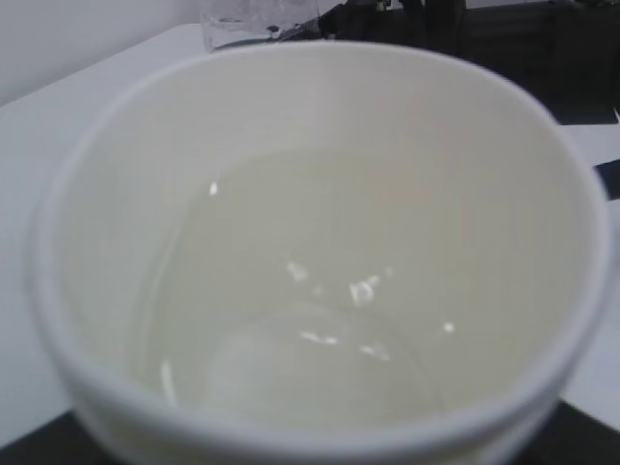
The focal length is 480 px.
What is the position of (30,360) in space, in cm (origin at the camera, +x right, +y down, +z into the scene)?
(-12.9, 5.9, 22.8)

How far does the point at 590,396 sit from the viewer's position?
0.706 ft

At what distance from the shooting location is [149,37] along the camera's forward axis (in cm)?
57.6

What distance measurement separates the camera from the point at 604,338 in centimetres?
24.0

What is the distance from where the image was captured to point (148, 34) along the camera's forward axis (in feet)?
1.881

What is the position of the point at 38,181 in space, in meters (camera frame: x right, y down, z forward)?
(-0.187, -0.036, 0.337)

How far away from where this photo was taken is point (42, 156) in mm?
362

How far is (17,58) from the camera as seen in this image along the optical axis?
1.411 feet

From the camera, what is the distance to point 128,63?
0.503m

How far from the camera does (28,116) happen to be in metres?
0.409

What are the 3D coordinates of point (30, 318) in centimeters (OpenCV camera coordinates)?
(-14.0, 4.3, 24.6)

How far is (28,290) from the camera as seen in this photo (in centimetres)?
26.1

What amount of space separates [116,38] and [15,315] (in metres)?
0.385

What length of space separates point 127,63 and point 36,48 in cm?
8.6
